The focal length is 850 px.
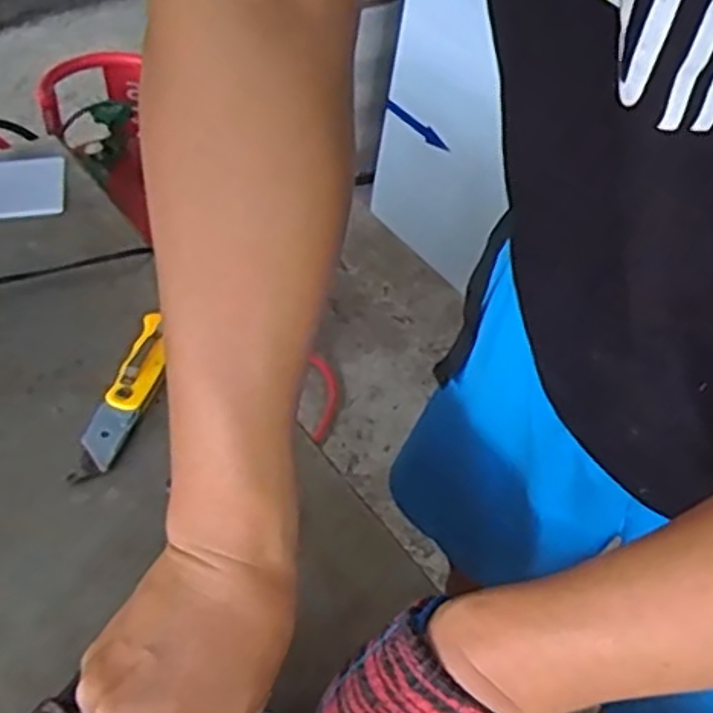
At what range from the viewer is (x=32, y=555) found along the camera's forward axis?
0.514 m

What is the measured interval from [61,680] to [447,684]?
0.228 meters

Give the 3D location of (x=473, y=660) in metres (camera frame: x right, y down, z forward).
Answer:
(0.047, 0.123, 0.343)

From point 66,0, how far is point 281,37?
2631mm

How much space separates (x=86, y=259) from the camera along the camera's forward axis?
27.37 inches

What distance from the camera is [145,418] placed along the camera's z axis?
58.4 centimetres

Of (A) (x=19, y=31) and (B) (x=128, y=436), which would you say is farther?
(A) (x=19, y=31)

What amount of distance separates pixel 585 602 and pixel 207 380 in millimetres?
175

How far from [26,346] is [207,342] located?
1.074ft

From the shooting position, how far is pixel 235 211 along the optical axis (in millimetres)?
339

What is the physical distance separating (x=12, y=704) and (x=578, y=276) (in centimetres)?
36.2

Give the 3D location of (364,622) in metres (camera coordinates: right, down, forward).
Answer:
(0.005, 0.151, 0.486)

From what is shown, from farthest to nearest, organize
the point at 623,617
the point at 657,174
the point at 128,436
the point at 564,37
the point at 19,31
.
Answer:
1. the point at 19,31
2. the point at 128,436
3. the point at 623,617
4. the point at 564,37
5. the point at 657,174

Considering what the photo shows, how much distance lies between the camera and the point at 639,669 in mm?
313

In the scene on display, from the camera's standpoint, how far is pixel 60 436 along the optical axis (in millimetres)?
578

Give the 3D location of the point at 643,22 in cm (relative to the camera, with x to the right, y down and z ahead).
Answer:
(7.5, -8.7, 21.6)

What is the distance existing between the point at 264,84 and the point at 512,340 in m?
0.295

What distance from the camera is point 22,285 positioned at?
26.53 inches

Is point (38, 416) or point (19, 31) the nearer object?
point (38, 416)

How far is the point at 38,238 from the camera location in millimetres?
716

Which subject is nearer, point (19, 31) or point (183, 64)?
point (183, 64)

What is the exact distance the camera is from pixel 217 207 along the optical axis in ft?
1.105

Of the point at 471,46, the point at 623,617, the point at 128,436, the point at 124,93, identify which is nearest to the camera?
the point at 623,617
